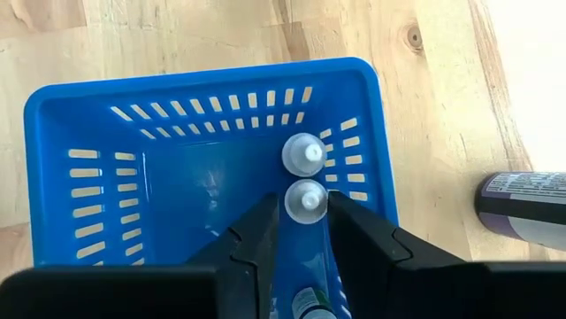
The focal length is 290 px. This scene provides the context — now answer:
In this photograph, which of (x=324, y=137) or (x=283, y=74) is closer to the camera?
(x=283, y=74)

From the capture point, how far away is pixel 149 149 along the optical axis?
142 mm

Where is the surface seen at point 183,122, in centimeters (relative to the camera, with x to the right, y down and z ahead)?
(-4.1, -1.5, 12.0)

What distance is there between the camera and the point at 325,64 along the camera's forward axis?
9.7cm

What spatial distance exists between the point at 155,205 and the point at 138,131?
0.040 m

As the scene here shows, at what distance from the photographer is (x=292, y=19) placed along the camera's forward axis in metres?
0.156

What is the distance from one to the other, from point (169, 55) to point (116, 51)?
27 mm

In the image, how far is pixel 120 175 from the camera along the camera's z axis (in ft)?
0.411

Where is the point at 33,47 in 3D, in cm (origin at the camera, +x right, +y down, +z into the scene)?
(-12.6, -5.7, 14.5)

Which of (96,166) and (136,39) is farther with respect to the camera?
(136,39)

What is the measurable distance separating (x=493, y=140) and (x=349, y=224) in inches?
5.08

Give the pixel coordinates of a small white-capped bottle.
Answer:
(304, 199)

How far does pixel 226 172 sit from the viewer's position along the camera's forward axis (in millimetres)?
146

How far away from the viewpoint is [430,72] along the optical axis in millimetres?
159

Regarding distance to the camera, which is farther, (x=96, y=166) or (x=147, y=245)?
(x=147, y=245)

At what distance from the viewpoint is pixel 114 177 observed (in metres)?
0.121

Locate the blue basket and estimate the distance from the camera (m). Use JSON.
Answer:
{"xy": [105, 124], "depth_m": 0.107}

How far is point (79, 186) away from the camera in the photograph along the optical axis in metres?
0.101

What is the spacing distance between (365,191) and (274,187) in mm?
55
